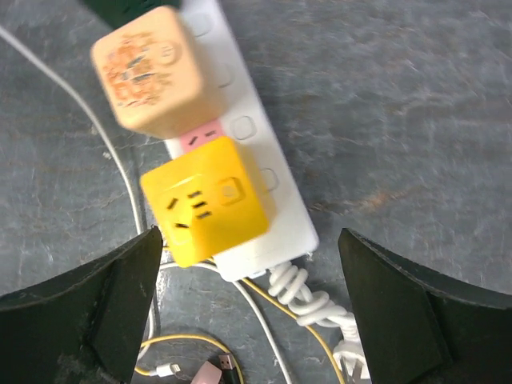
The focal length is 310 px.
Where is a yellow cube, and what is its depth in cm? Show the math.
Pixel: (209, 196)
Edges: (188, 153), (231, 246)
Span in the image = sqrt((231 - 188)^2 + (246 - 153)^2) = 102 px
Actual span ≈ 5.7 cm
Depth = focal length * actual span / span in the image = 310 * 5.7 / 102 = 17.3 cm
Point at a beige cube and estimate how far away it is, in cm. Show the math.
Pixel: (152, 67)
Edges: (130, 22), (182, 132)
Span in the image = sqrt((182 - 130)^2 + (132 - 22)^2) = 122 px
Actual span ≈ 7.2 cm
Depth = focal length * actual span / span in the image = 310 * 7.2 / 122 = 18.3 cm
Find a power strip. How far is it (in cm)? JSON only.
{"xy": [292, 238], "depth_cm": 22.7}
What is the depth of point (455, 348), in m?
0.06
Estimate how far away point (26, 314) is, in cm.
6.2
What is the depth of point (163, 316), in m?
0.27
